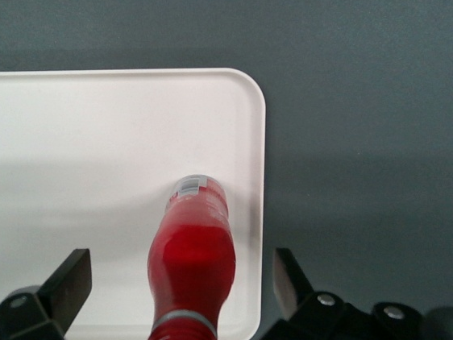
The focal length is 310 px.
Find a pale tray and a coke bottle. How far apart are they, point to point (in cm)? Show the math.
Pale tray: pixel (58, 138), depth ≈ 28.0 cm
Coke bottle: pixel (193, 243), depth ≈ 15.0 cm
Offset across the image ≈ 13.6 cm
Depth offset = 28.0 - 15.0 = 13.0 cm
Distance = √(offset across the image² + depth offset²) = √(13.6² + 13.0²) = 18.8 cm
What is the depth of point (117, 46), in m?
0.268
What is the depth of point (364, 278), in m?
0.304
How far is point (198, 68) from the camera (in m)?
0.267
